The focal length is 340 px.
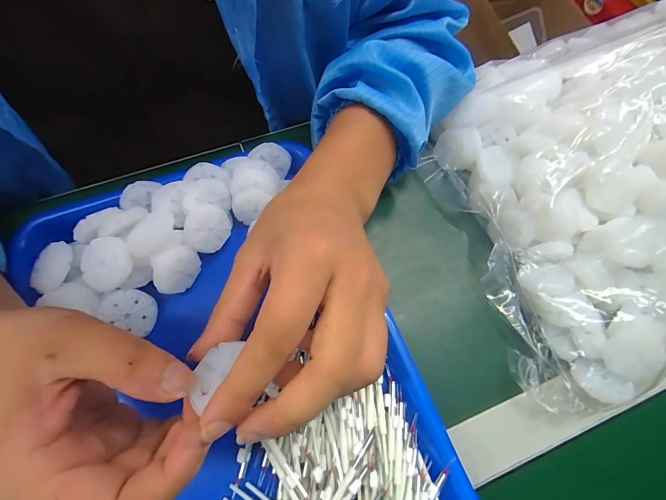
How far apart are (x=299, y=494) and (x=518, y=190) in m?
0.277

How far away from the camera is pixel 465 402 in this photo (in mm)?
255

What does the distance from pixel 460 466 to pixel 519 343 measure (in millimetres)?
104

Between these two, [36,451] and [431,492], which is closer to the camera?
[36,451]

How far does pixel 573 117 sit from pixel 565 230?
0.309ft

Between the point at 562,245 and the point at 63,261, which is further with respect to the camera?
the point at 562,245

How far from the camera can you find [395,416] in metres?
0.232

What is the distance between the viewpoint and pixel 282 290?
0.151m

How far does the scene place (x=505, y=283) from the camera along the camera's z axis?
279mm

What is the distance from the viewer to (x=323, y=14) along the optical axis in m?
0.250

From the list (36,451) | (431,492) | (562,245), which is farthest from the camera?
(562,245)

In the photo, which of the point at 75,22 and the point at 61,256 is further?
the point at 61,256

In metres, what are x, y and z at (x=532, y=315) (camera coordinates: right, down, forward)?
(0.155, 0.051, 0.263)

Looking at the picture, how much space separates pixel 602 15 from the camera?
27.84 inches

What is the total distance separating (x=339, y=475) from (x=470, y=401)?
0.359 ft

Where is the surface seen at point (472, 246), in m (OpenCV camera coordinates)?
(0.124, -0.004, 0.302)

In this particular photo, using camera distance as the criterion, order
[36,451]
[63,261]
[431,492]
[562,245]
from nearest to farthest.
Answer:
[36,451]
[431,492]
[63,261]
[562,245]

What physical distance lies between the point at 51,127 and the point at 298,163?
0.623 ft

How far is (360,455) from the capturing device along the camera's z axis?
0.217m

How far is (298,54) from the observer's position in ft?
0.895

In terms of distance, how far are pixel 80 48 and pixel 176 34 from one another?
0.203 ft

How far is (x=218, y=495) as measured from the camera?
0.740 ft

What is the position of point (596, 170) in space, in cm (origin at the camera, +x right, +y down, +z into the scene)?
(20.7, -6.2, 26.5)
